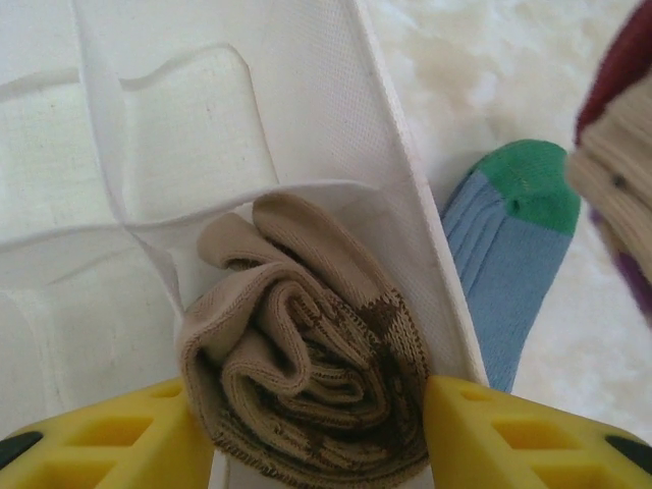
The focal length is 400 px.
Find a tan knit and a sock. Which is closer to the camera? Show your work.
Tan knit: pixel (304, 362), depth ~ 7.5 cm
Sock: pixel (510, 216), depth ~ 19.3 cm
Compare the depths: 7.5 < 19.3
Closer to the camera: tan knit
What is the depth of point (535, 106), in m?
0.235
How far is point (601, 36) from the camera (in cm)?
25.4
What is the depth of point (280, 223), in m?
0.096
